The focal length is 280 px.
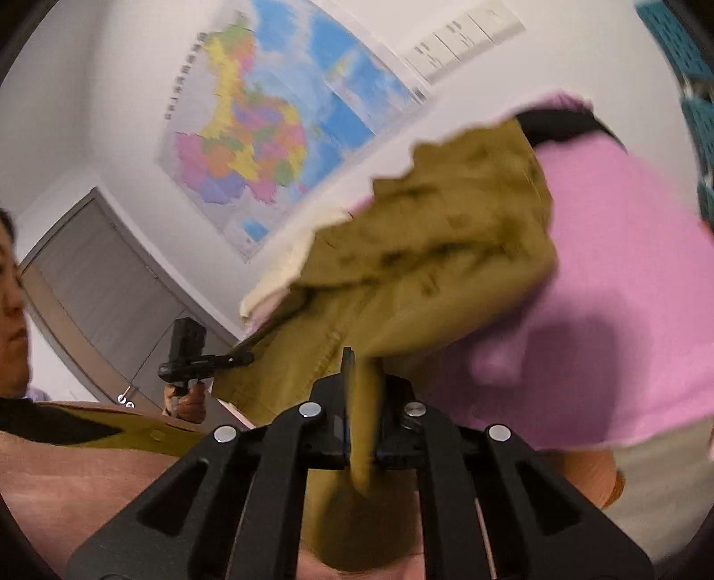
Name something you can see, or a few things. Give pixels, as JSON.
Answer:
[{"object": "jacket", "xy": [446, 250]}]

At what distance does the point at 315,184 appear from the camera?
0.730 meters

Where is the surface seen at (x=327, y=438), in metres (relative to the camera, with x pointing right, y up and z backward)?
(-0.009, -0.044, -0.074)

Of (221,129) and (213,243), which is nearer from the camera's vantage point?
(221,129)

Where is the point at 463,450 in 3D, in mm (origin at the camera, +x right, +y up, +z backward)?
(32, -47, -68)

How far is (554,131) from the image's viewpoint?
262 mm

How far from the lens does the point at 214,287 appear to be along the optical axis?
1.477 m

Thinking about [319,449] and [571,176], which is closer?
[319,449]

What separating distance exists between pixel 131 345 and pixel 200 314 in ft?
1.776

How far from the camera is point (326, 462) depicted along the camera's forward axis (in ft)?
0.228

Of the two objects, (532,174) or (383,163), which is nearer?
(532,174)

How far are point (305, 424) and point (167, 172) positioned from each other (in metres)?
1.241

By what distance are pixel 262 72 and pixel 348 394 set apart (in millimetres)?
749

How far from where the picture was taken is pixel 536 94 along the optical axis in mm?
348

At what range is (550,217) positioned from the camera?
8.52 inches

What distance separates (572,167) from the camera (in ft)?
0.761

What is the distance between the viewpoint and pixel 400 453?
0.228 ft

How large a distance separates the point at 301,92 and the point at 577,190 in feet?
1.999
